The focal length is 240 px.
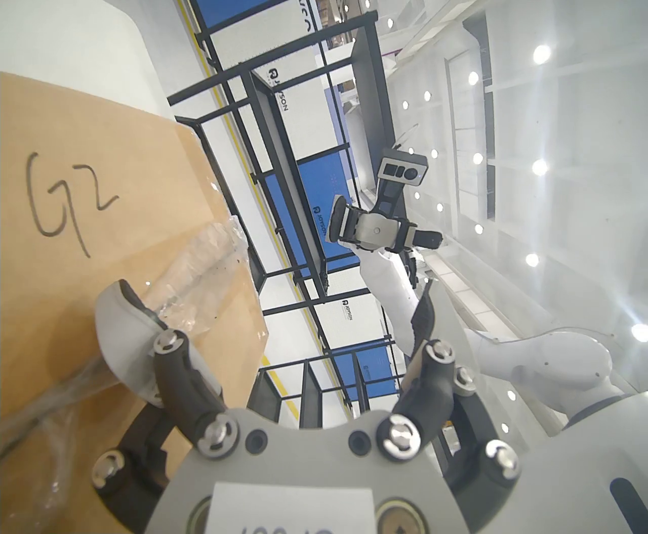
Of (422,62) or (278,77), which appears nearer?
(278,77)

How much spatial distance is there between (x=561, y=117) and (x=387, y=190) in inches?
173.73

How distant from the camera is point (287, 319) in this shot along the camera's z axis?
9.824 feet

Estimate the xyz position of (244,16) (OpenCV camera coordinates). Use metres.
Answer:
(-0.604, -2.375, 2.096)

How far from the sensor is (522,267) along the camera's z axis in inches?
160.56

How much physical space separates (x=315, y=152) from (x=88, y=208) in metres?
2.889

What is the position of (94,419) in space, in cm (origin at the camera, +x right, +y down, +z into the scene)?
(-8.2, 5.6, 8.5)

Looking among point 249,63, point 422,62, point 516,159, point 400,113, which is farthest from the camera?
point 400,113

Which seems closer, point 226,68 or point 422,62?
point 226,68

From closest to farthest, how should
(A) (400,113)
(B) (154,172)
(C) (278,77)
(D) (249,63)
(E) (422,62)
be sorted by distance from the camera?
(B) (154,172)
(D) (249,63)
(C) (278,77)
(E) (422,62)
(A) (400,113)

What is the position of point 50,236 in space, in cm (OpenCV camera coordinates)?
(-9.7, -1.3, 8.4)

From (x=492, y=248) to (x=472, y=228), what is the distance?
62.1 centimetres

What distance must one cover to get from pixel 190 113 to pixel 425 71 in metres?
4.853

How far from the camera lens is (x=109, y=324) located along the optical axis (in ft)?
0.254

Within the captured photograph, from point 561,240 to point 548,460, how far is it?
15.234 feet

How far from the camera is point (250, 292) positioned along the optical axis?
10.13 inches

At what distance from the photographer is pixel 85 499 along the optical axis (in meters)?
0.073

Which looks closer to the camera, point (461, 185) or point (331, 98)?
point (331, 98)

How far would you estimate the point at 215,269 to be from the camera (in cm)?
19.4

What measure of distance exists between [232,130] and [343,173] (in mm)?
1358

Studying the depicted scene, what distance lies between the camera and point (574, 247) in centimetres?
316.3

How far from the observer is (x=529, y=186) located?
11.874 ft

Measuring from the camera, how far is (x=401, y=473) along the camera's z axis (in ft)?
0.166
